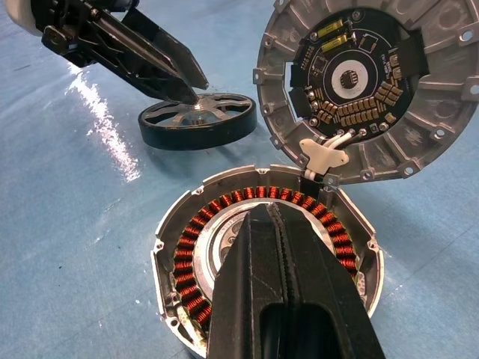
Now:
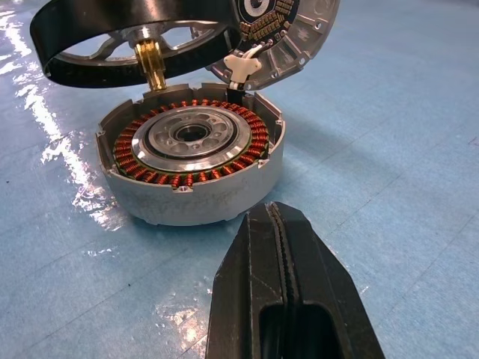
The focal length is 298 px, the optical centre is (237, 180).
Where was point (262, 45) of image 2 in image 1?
[351, 134]
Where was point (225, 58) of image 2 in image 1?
[301, 141]
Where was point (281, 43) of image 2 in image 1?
[379, 139]
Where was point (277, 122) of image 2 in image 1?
[369, 244]
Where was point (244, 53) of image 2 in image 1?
[326, 139]
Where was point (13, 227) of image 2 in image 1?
[67, 338]
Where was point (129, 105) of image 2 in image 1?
[188, 198]
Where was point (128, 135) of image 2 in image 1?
[188, 244]
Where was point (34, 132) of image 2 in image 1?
[85, 195]
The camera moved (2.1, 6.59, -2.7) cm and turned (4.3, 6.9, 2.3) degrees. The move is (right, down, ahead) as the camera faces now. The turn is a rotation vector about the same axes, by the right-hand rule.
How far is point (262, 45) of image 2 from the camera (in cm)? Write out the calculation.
In image 1: (351, 134)
Lens distortion: small
Corrected for the turn = (351, 134) rotated by (-4.3, -6.9, -2.3) degrees = (309, 154)
Parallax in y = 154 - 45 = 109 px
Pixels from centre = 154 - 180 = -26 px
Depth = (focal length × move down - pixels from centre × move ahead) / parallax = (298 × 6.59 - (-26) × (-2.7)) / 109 = (1963.82 - 70.2) / 109 = 1893.62 / 109 = 17.4 cm
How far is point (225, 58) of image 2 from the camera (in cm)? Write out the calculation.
In image 1: (301, 141)
Lens distortion: small
Corrected for the turn = (301, 141) rotated by (-4.3, -6.9, -2.3) degrees = (263, 162)
Parallax in y = 162 - 58 = 104 px
Pixels from centre = 162 - 180 = -18 px
Depth = (focal length × move down - pixels from centre × move ahead) / parallax = (298 × 6.59 - (-18) × (-2.7)) / 104 = (1963.82 - 48.6) / 104 = 1915.22 / 104 = 18.4 cm
